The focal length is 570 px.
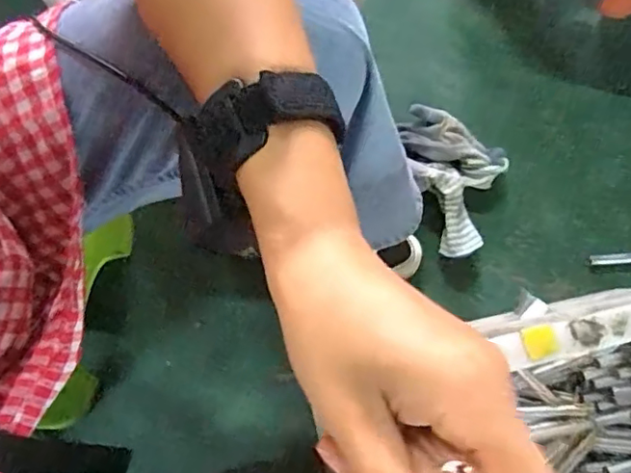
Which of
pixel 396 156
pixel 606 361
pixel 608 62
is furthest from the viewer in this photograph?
pixel 608 62

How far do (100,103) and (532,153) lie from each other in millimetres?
673

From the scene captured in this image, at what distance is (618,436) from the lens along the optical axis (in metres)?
0.70

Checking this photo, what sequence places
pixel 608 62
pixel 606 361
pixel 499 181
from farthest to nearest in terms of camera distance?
pixel 608 62, pixel 499 181, pixel 606 361

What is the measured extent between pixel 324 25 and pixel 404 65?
56.5 cm

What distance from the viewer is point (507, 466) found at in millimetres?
169

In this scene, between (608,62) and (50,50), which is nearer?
(50,50)

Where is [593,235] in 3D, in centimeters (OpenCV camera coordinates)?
(38.4, -0.3, 81.8)

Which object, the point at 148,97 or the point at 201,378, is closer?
the point at 148,97

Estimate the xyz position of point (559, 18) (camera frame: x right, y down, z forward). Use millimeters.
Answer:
(368, -332, 880)

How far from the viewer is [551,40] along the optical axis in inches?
34.68

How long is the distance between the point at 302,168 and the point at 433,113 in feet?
2.05

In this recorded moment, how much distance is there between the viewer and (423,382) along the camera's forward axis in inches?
6.87

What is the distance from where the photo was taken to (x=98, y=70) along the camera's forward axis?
1.087ft

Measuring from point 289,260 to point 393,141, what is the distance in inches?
10.50

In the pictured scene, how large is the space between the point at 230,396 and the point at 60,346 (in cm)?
40.2

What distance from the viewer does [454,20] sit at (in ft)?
2.88

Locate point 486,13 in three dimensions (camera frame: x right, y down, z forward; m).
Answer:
(0.262, -0.346, 0.884)

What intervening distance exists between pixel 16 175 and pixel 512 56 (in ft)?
2.44

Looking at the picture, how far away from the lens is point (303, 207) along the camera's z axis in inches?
8.71

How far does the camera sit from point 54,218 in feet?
1.33

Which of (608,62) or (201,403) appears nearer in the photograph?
(201,403)

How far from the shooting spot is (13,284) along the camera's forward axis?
1.244 feet
